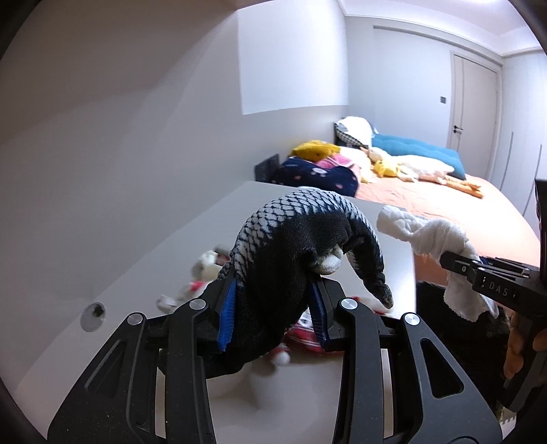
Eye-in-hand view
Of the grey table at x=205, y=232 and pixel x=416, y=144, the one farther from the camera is pixel x=416, y=144.
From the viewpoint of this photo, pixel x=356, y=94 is 2431 millimetres away.
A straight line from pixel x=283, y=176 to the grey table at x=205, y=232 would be 399 millimetres long.
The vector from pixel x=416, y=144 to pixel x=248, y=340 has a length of 2327 millimetres.
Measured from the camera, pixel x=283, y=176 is 752 millimetres away.
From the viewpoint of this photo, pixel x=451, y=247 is 165 millimetres away.
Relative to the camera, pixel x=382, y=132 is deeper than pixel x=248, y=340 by 2427 millimetres.
